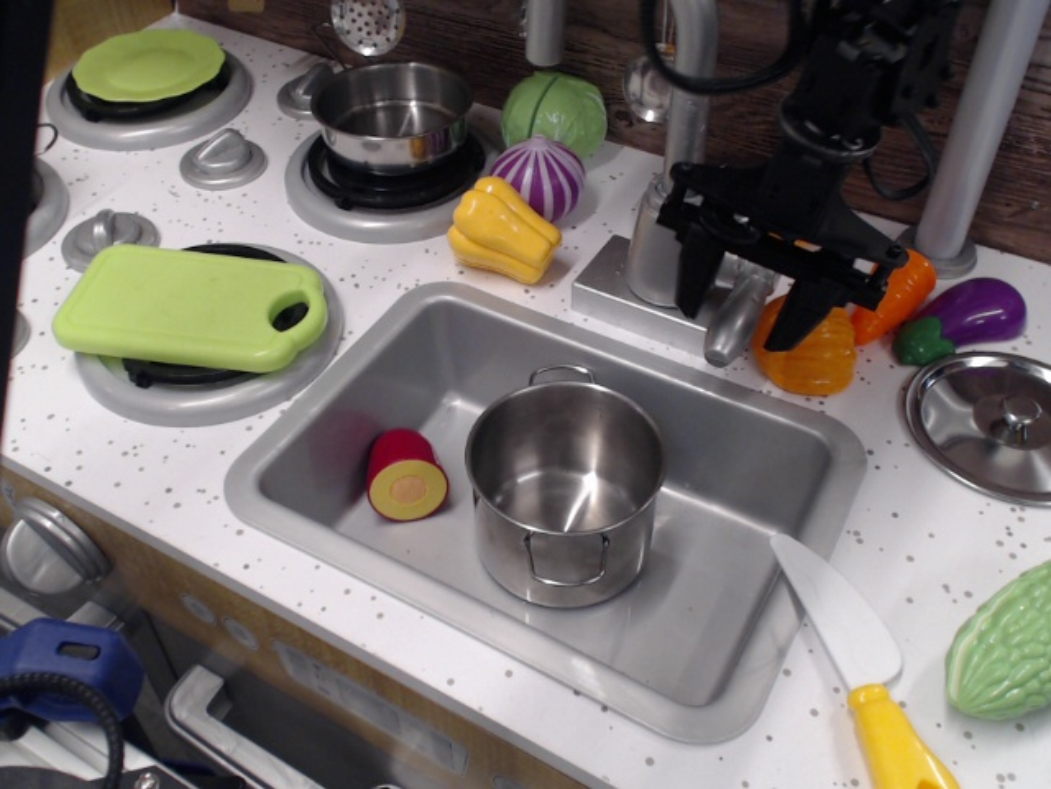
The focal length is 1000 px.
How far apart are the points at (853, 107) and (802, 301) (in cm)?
9.3
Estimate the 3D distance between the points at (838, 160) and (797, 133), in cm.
1.8
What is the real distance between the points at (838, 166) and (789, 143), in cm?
2.1
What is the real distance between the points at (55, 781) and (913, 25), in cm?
34.2
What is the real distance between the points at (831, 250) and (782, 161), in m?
0.058
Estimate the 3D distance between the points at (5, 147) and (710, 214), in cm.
33.2
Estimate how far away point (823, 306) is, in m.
0.426
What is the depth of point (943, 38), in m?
0.343
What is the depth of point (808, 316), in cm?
43.2
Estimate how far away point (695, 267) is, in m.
0.437
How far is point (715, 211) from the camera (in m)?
0.426
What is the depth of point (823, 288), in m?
0.420
